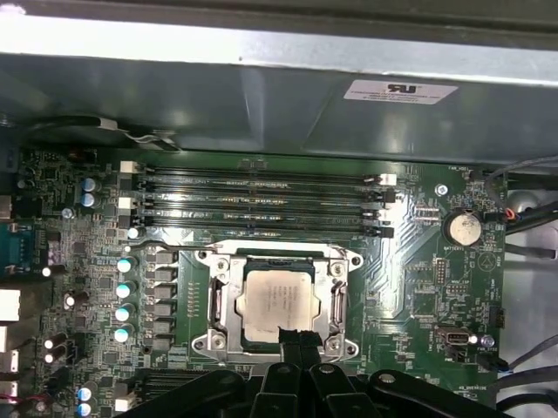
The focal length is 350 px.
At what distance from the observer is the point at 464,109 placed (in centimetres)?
11.7

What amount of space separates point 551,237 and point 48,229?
0.33 meters

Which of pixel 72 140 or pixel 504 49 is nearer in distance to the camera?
pixel 504 49

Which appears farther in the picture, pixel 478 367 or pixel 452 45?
pixel 478 367

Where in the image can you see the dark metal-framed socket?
(218, 304)

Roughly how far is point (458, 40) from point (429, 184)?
16.6cm

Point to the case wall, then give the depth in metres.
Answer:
[218, 104], 0.128 metres

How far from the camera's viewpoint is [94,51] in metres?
0.06

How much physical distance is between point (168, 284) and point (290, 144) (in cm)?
11.2

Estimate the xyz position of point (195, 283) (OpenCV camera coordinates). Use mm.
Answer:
(-51, 43, 214)

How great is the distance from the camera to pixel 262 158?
214 mm

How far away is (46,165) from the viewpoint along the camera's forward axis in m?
0.21

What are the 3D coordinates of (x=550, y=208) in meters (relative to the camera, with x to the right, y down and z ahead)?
(0.184, -0.004, 0.230)

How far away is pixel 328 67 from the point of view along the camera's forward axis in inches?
2.54

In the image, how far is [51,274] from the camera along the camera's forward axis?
0.20 meters

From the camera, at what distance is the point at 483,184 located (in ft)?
0.72

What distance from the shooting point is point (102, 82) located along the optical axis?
11.4 cm

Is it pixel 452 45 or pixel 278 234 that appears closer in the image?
pixel 452 45

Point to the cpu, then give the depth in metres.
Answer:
(275, 300), 0.207 metres

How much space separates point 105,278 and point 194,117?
0.12 meters
